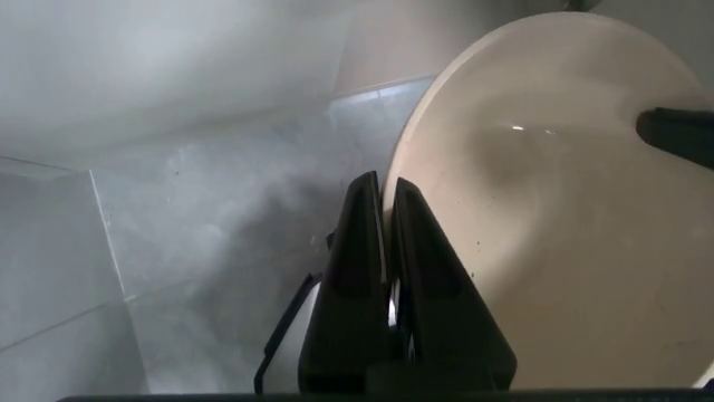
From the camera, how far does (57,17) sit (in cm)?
22.4

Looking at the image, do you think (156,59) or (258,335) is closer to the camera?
(156,59)

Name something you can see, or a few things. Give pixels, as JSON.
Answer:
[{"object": "bowl", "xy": [558, 191]}]

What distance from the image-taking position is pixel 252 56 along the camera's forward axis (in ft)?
1.136

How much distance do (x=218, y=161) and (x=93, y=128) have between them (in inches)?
10.21

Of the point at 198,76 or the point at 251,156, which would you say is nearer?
the point at 198,76

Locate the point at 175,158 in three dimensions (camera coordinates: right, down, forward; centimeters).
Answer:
(-32.4, -8.7, 65.0)

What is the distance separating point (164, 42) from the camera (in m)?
0.282

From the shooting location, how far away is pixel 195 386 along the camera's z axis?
0.678 meters

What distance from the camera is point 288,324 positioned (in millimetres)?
474

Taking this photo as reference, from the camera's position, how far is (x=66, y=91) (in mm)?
310

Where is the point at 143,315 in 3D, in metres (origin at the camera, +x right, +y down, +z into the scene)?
(-0.377, 0.192, 0.639)

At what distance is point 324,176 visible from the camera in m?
0.702

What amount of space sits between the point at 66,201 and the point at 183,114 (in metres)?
0.269

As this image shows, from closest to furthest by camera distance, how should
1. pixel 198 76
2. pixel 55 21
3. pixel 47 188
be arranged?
1. pixel 55 21
2. pixel 198 76
3. pixel 47 188

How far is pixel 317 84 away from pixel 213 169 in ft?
0.970

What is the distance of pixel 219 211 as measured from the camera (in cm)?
66.2

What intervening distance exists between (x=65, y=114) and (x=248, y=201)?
1.121ft
